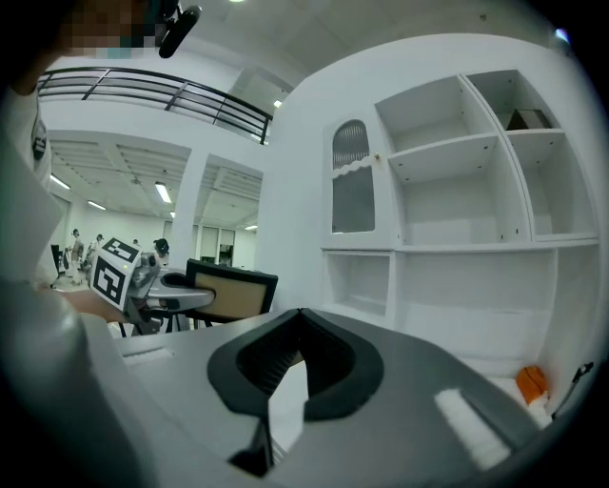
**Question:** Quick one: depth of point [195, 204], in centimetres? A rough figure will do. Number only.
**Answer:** 139

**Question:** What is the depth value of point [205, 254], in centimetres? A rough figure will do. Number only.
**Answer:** 506

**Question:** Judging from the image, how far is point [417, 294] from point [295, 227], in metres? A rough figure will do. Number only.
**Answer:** 0.94

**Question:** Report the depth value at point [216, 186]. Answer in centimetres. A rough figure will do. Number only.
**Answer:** 251

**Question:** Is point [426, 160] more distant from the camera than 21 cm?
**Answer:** Yes

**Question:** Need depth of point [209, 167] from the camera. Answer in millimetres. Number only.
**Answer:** 1949

